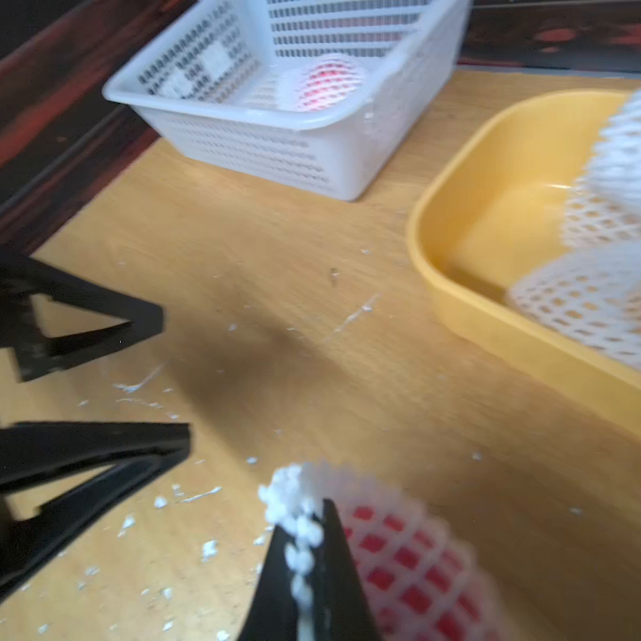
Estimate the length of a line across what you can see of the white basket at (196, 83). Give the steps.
Physical size ~ 33.4 cm
Opposite edges: (110, 100), (431, 100)
Size in pixels = 431 - 110 = 321 px
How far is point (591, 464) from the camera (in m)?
0.180
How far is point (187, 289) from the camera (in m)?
0.350
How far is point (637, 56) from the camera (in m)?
0.316
